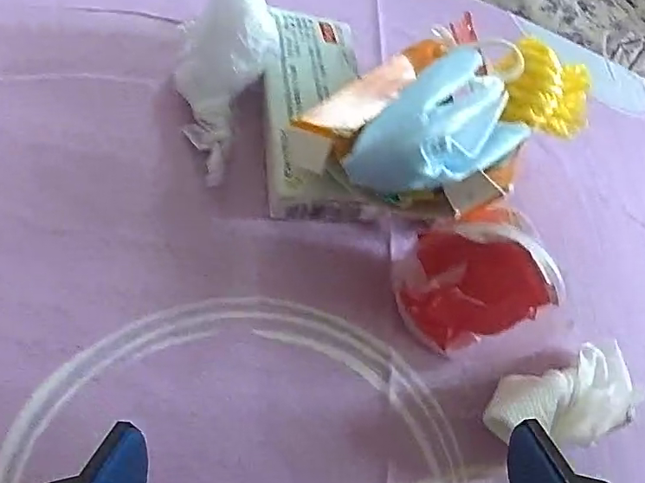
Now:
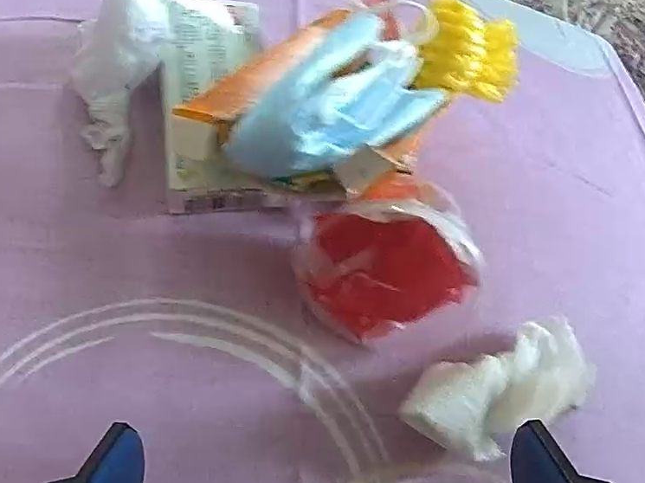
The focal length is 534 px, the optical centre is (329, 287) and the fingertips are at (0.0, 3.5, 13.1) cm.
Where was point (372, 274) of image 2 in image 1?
[464, 290]
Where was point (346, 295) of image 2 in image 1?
[437, 307]
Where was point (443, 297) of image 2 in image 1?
[524, 314]
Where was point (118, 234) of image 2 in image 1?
[218, 233]
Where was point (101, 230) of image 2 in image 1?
[202, 228]
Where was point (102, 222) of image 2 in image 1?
[203, 221]
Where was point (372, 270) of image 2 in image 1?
[464, 285]
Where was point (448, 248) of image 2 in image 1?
[536, 270]
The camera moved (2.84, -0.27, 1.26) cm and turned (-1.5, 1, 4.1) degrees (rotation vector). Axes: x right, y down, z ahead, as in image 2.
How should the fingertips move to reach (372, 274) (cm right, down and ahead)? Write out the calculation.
In image 1: (464, 290)
Lens distortion: small
Without the rotation = (464, 290) rotated by (1.5, -1, -4.1) degrees = (454, 267)
Parallax in x = 454 - 372 = 82 px
Pixels from centre = 454 - 329 = 125 px
Depth = (focal length * move right - pixels from centre * move ahead) / parallax = (534 * 2.84 - 125 * 1.26) / 82 = (1516.56 - 157.5) / 82 = 1359.06 / 82 = 16.6 cm
Right of the camera = (x - centre x) * depth / focal length = (372 - 329) * 16.6 / 534 = 1.3 cm
Down from the camera = (y - centre y) * depth / focal length = (274 - 287) * 16.6 / 534 = -0.4 cm
From the fingertips = (right, down, depth) - fingertips = (1.3, -0.4, 16.6) - (0.0, 3.5, 13.1) = (1.3, -3.9, 3.5) cm
Between the fingers? no
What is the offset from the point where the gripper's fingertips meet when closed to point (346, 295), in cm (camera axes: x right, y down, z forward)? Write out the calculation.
In image 1: (437, 307)
Lens distortion: small
Without the rotation = (437, 307) rotated by (1.5, -1, -4.1) degrees = (428, 286)
Parallax in x = 428 - 346 = 82 px
Pixels from centre = 428 - 329 = 99 px
Depth = (focal length * move right - pixels from centre * move ahead) / parallax = (534 * 2.84 - 99 * 1.26) / 82 = (1516.56 - 124.74) / 82 = 1391.82 / 82 = 17.0 cm
Right of the camera = (x - centre x) * depth / focal length = (346 - 329) * 17.0 / 534 = 0.5 cm
Down from the camera = (y - centre y) * depth / focal length = (295 - 287) * 17.0 / 534 = 0.3 cm
From the fingertips = (right, down, depth) - fingertips = (0.5, 0.3, 17.0) - (0.0, 3.5, 13.1) = (0.5, -3.2, 3.9) cm
Between the fingers? no
